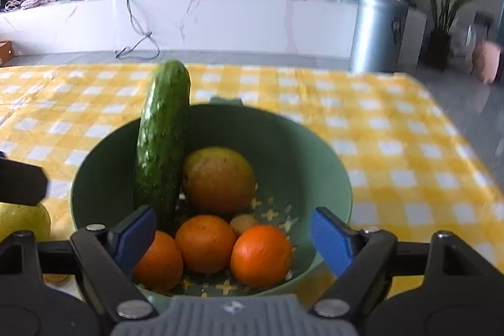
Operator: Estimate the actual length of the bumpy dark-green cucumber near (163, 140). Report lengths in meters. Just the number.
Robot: 0.129
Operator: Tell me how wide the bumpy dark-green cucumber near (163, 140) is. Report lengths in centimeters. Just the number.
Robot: 3.9
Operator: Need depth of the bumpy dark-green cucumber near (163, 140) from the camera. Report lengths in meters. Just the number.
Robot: 0.257
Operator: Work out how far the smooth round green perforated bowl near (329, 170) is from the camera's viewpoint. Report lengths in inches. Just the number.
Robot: 9.8
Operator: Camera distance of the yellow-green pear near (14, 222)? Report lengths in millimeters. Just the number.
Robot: 211
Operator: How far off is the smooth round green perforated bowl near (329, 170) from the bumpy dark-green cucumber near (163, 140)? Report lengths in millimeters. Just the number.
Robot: 129
